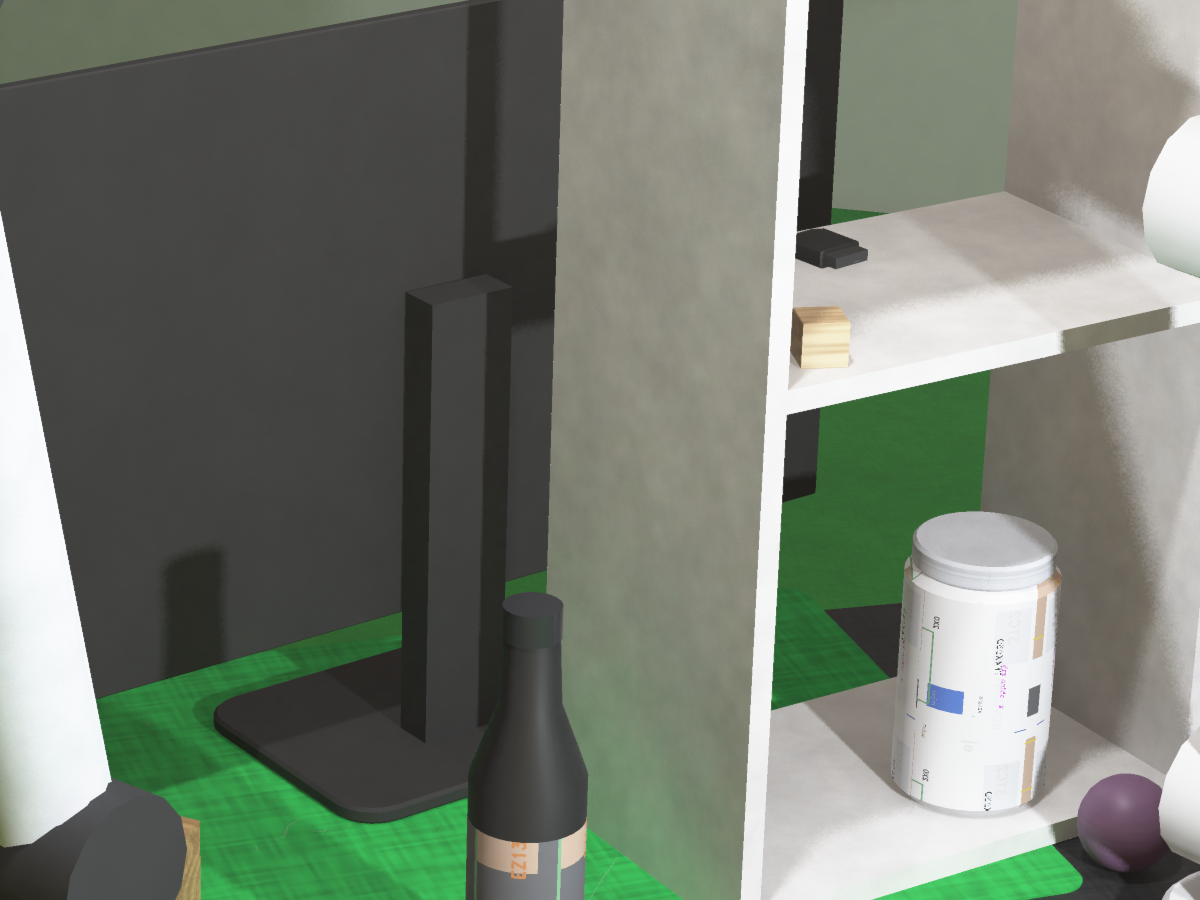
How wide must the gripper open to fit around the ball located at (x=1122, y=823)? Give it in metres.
0.05 m.

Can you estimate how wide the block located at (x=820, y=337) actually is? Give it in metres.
0.03 m.

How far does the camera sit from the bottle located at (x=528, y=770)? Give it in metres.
1.94 m.

